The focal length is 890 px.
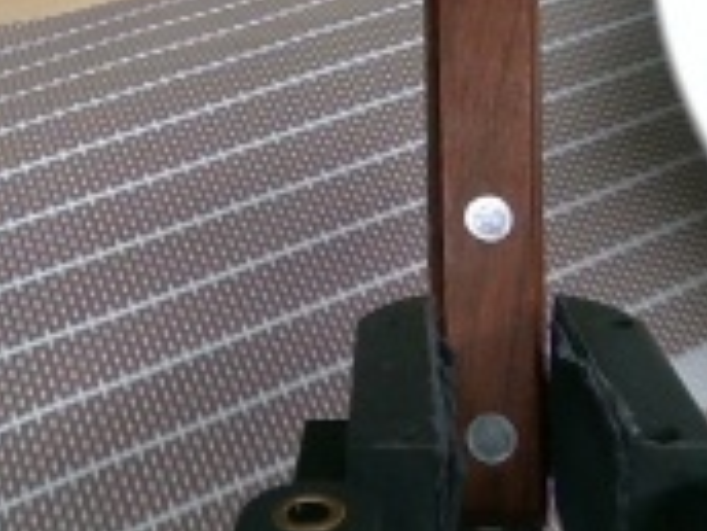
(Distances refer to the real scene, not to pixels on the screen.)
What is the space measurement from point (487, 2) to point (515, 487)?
5.4cm

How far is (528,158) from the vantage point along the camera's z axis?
0.10 metres

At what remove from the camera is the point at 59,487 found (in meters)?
0.15

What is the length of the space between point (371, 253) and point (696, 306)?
0.06 metres

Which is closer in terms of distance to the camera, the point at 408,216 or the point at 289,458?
the point at 289,458

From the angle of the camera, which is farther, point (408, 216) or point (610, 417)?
point (408, 216)

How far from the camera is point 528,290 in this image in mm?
96

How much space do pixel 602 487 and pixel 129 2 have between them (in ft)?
0.62

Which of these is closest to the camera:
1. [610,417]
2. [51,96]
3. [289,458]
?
[610,417]

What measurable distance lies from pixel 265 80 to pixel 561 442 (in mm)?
123

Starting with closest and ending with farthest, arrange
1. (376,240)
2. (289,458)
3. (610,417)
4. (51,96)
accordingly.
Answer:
(610,417) → (289,458) → (376,240) → (51,96)

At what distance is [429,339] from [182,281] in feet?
0.28

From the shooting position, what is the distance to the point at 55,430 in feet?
0.50

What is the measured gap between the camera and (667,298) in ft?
0.55

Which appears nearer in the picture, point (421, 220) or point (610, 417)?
point (610, 417)

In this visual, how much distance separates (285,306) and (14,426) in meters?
0.05

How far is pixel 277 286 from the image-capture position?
0.17 meters

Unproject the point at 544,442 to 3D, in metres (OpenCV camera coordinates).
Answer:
(0.021, 0.019, 0.094)

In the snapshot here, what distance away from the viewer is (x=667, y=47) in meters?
0.15

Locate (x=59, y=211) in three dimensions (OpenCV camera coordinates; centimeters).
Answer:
(-5.5, -1.0, 17.3)

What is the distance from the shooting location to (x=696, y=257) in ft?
0.57

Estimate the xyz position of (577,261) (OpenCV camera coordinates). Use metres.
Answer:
(0.044, -0.001, 0.172)

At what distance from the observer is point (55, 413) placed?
0.15m
